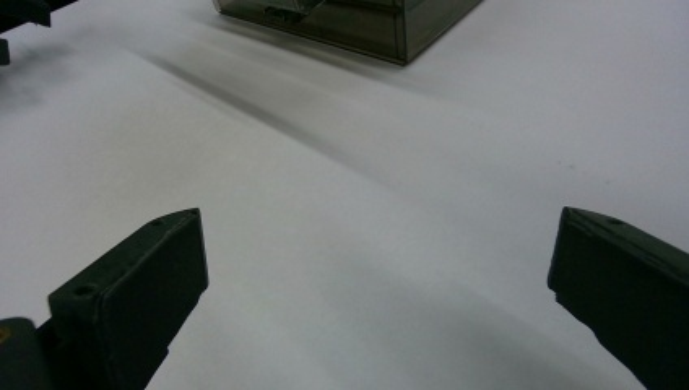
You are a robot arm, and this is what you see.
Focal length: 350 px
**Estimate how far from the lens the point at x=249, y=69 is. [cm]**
It's about 27.4cm away.

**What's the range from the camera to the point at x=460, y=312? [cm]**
I'd say 12.8cm.

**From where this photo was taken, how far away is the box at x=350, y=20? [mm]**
Its depth is about 241mm.

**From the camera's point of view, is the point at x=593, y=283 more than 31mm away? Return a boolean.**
True

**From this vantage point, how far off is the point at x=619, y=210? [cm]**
14.2cm.

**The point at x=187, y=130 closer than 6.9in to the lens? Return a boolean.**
False

